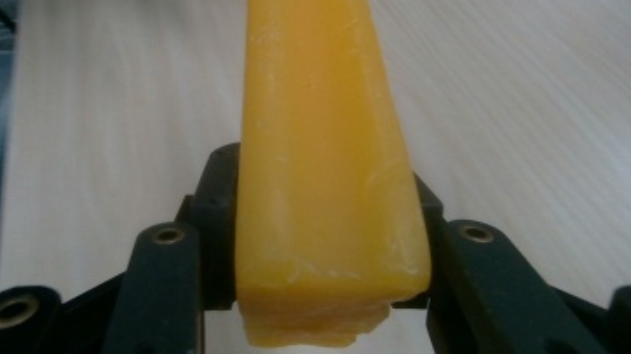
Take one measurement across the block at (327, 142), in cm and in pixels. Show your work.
Real size ≈ 3.3 cm
Endpoints: (241, 142), (403, 142)
Apparent size = 403 - 241 = 162 px
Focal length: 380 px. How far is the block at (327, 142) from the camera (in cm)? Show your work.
Distance = focal length × real size / apparent size = 380 × 3.3 / 162 = 7.7 cm
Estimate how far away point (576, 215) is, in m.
0.218
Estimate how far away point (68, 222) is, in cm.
21.0
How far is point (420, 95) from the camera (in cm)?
26.4
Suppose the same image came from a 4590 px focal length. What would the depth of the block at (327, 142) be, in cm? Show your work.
Distance = focal length × real size / apparent size = 4590 × 3.3 / 162 = 93.5 cm
